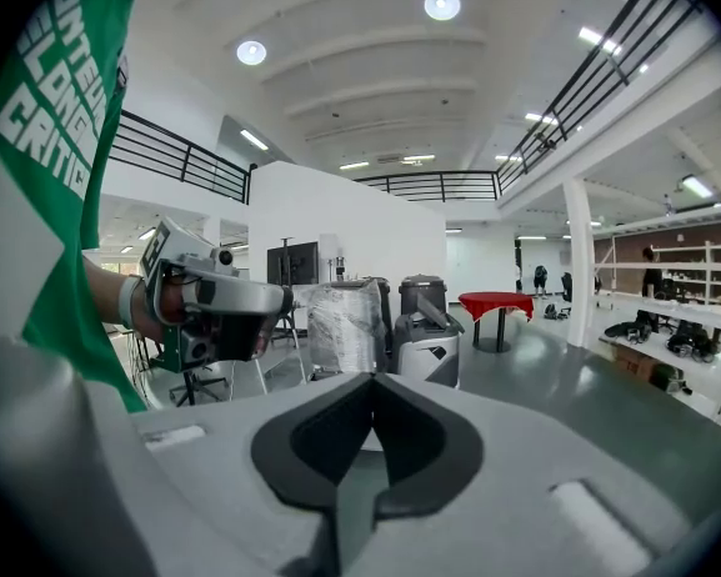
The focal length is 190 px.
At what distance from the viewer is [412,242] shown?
293.2 cm

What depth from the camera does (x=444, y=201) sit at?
13.305ft

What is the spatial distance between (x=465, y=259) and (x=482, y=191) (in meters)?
1.99

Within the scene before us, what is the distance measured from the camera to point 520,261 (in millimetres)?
5920

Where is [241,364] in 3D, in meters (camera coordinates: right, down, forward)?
(-1.658, 1.053, 2.340)

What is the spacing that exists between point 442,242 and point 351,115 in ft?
17.29

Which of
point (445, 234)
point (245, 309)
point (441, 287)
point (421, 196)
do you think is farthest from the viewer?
point (421, 196)

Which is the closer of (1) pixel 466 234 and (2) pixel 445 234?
(2) pixel 445 234

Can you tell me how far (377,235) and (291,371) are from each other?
2408mm

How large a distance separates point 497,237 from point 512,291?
1.74 metres

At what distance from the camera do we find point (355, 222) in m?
3.14

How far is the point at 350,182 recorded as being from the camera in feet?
10.15

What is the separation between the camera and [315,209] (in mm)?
3310

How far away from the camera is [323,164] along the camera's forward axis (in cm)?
688.0

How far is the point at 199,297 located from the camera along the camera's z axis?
13.5cm

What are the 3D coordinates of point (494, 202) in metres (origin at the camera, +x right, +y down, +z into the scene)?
(3.230, -2.082, 3.713)

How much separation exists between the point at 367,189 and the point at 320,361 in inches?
109.46

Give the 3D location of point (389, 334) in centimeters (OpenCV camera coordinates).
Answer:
(38.1, 61.4, 248.0)

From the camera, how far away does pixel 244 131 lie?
4140 millimetres

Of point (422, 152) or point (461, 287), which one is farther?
point (422, 152)

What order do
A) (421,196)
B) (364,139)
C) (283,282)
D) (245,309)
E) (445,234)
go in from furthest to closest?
(364,139)
(421,196)
(283,282)
(445,234)
(245,309)

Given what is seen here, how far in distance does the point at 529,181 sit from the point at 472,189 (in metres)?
1.93
